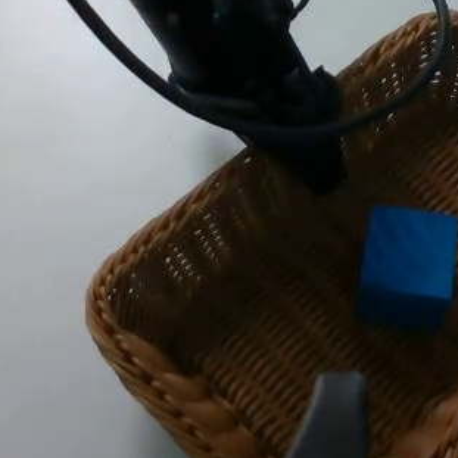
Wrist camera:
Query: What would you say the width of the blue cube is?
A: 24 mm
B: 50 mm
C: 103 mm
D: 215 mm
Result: B: 50 mm
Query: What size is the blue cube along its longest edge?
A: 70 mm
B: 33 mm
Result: A: 70 mm
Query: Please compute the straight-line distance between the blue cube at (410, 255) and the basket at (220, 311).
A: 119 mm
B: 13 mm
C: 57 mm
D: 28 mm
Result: A: 119 mm
